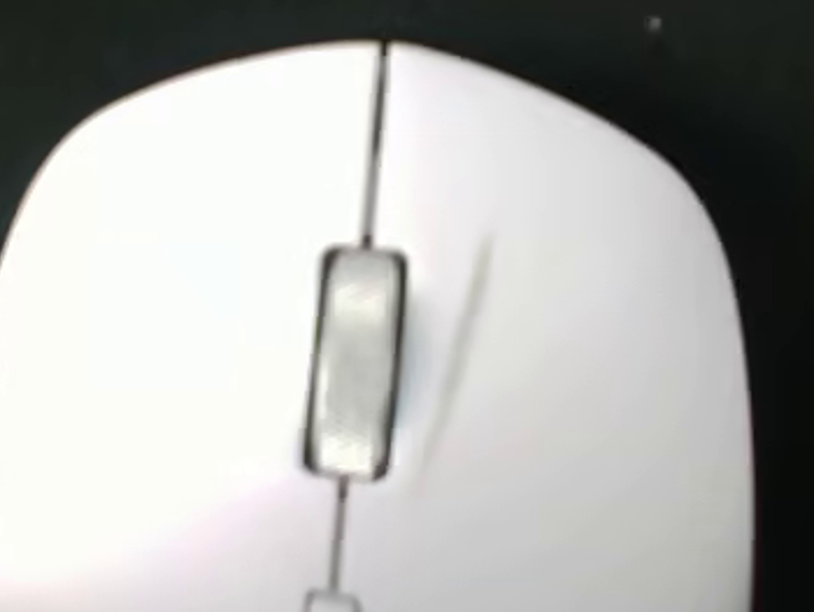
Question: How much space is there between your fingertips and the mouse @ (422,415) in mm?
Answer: 20mm

